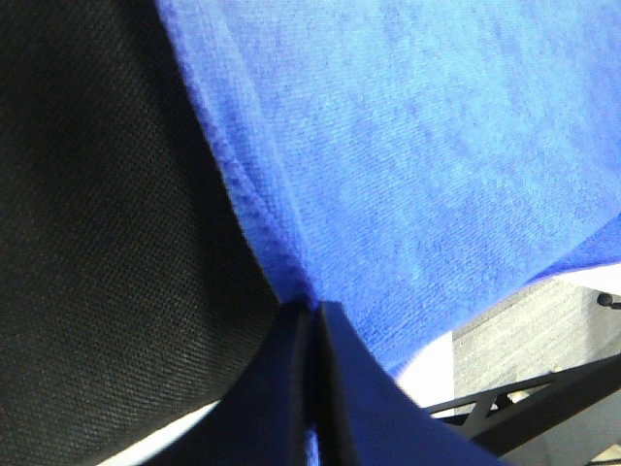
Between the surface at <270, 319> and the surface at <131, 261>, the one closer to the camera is the surface at <131, 261>.
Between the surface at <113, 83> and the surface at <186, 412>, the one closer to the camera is the surface at <113, 83>.
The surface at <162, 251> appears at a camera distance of 16.6 cm.
